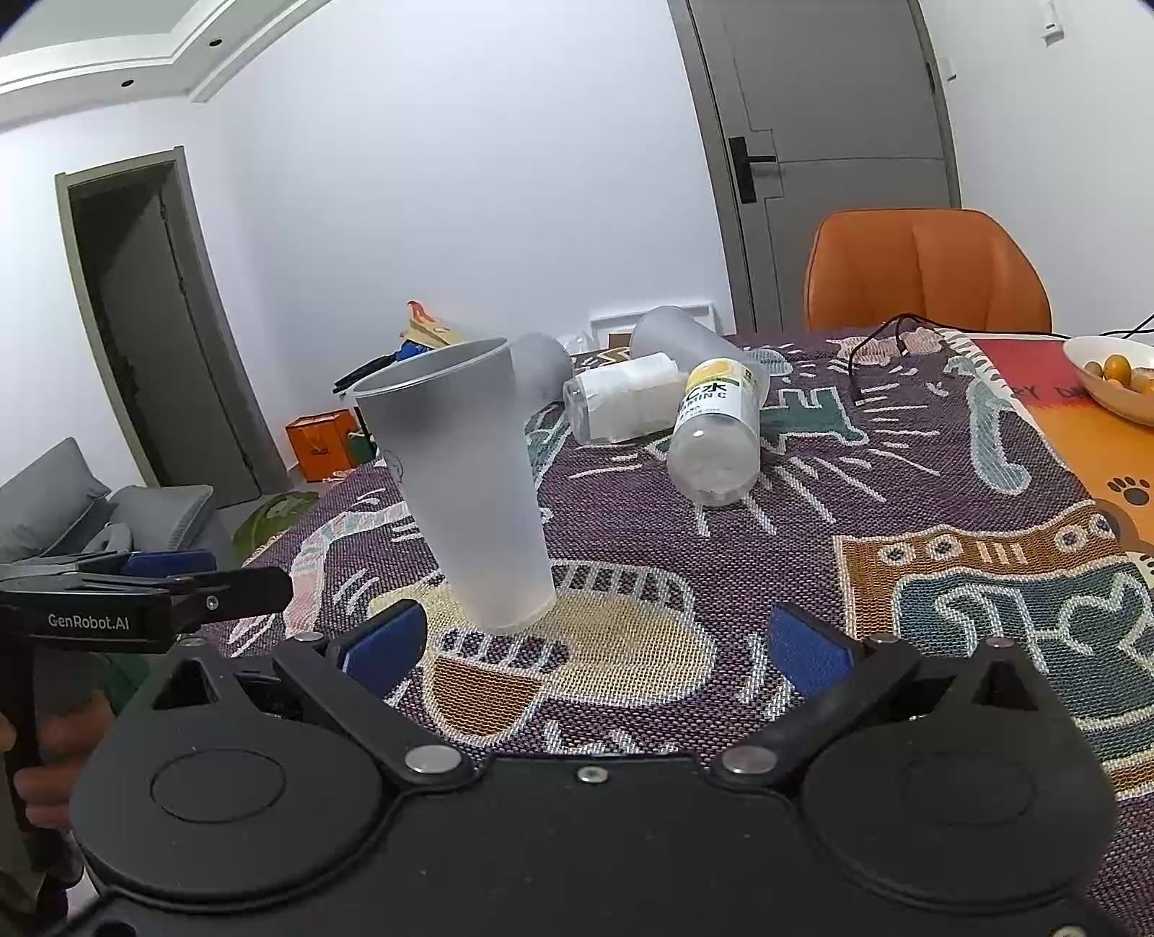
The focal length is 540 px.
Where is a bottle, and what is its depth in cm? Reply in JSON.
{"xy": [715, 447], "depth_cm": 33.1}
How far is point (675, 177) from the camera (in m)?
1.603
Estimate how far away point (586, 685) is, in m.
0.243
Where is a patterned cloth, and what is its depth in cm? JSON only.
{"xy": [923, 512], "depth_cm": 28.3}
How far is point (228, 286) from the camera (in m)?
2.221
